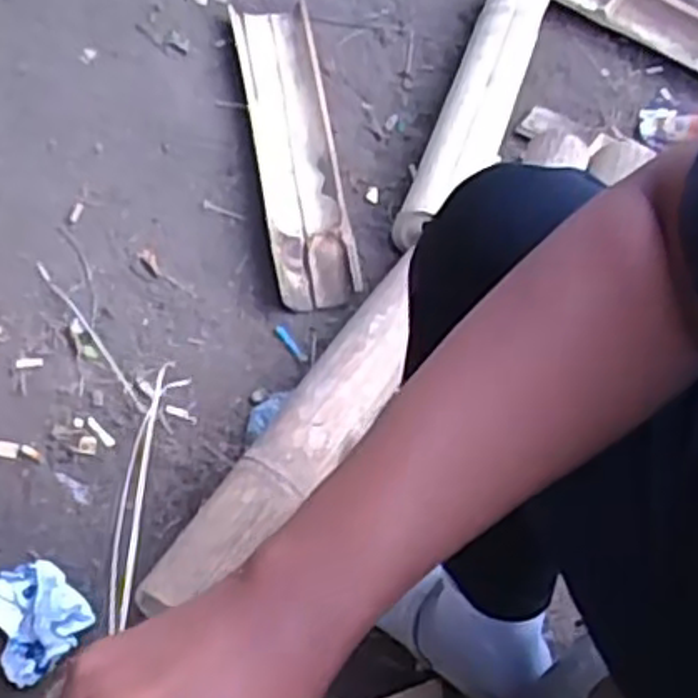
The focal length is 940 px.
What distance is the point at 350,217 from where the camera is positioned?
1143 mm

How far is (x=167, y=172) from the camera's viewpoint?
115.9 centimetres

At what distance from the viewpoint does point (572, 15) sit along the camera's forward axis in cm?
136.0

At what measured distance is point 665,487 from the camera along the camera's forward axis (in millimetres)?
446

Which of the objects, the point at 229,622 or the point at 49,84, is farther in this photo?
the point at 49,84

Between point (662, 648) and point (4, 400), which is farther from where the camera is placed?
point (4, 400)

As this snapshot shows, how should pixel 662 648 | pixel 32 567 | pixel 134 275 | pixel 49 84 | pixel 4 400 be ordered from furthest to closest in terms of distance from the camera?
pixel 49 84
pixel 134 275
pixel 4 400
pixel 32 567
pixel 662 648

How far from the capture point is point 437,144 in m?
1.140

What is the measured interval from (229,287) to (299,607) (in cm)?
76.4

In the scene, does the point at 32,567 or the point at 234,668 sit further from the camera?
the point at 32,567

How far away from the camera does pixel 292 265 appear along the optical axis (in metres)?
1.083

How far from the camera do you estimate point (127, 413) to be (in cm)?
98.0

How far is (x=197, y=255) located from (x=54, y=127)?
0.811 feet

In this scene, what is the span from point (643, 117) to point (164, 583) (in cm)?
88.3

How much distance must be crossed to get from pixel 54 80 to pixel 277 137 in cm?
28.5

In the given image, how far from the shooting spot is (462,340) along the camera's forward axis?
15.43 inches

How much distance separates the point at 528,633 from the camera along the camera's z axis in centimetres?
74.7

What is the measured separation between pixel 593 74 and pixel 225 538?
857 millimetres

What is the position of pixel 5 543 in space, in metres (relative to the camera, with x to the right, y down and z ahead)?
(-0.322, 0.184, 0.896)

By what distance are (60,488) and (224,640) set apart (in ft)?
2.111

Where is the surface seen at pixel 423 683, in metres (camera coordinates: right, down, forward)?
(0.069, 0.306, 0.844)

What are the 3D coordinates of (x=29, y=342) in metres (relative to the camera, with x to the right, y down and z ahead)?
(-0.340, -0.006, 1.022)

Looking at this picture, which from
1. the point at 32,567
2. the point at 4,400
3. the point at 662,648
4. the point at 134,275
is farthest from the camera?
the point at 134,275
